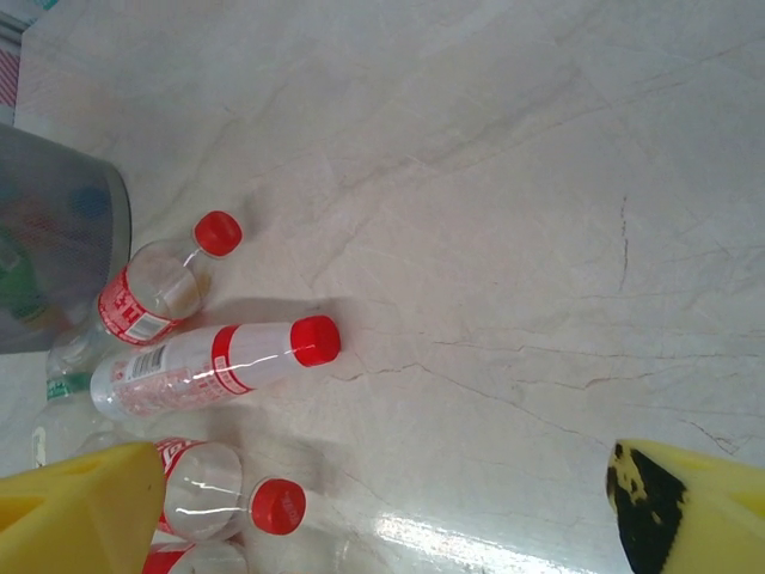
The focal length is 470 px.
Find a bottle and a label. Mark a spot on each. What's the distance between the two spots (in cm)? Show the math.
Bottle: pixel (208, 365), depth ≈ 30.1 cm
Label: pixel (126, 317), depth ≈ 35.1 cm
Offset across the image ≈ 8.5 cm
Depth offset = 35.1 − 30.1 = 5.0 cm
Total distance = √(offset across the image² + depth offset²) = √(8.5² + 5.0²) = 9.9 cm
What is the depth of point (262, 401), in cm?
33.8
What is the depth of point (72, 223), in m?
0.42
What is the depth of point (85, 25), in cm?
58.0
